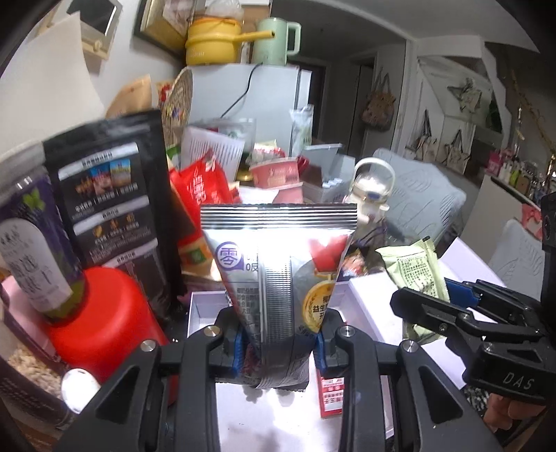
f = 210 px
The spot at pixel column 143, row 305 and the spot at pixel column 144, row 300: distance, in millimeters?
7
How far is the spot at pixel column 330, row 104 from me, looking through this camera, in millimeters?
2994
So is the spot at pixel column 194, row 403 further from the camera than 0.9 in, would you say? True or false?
true
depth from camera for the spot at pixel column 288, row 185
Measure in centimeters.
33.5
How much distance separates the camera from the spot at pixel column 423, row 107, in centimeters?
136.3
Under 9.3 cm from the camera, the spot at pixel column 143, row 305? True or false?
false
